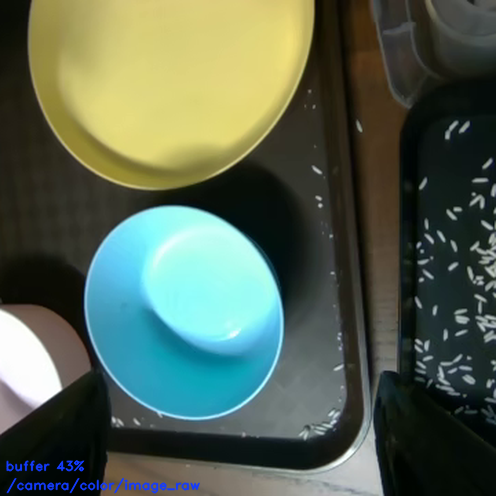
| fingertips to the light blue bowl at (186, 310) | 20.0 cm |
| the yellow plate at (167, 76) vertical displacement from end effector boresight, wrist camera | 5.2 cm up |
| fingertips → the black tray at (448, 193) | 19.2 cm |
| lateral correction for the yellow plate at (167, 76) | Left |
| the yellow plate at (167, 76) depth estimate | 27.6 cm |
